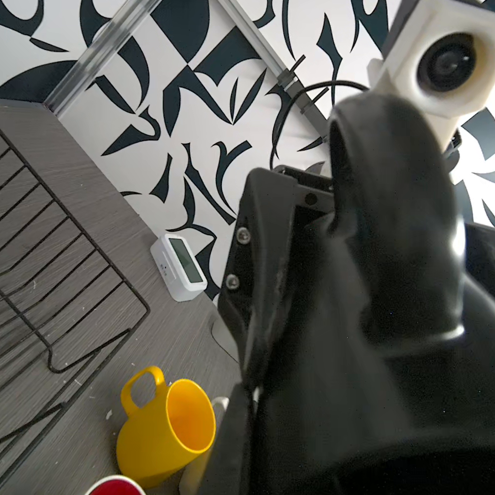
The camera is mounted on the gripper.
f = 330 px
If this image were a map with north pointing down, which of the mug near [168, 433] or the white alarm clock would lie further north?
The mug.
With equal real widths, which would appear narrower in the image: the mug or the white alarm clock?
The white alarm clock.
